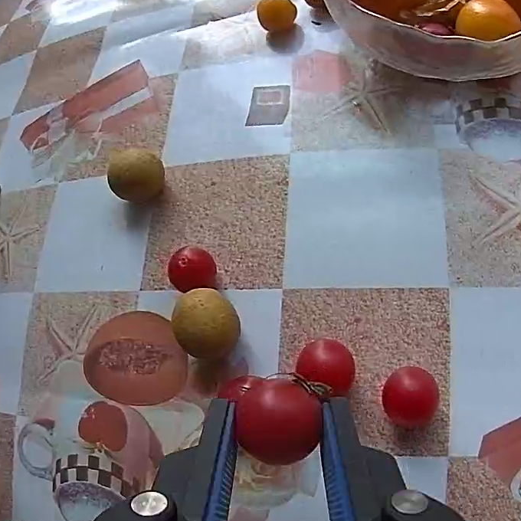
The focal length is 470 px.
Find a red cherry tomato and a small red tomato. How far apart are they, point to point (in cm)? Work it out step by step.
Red cherry tomato: pixel (408, 393), depth ≈ 14.9 cm
Small red tomato: pixel (323, 362), depth ≈ 16.0 cm
Offset in the image plane ≈ 2.9 cm
Depth offset = 16.0 − 14.9 = 1.1 cm
Straight-line distance = √(offset in the image plane² + depth offset²) = √(2.9² + 1.1²) = 3.1 cm
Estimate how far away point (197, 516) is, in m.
0.074
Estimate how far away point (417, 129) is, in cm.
19.5
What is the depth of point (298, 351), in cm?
18.1
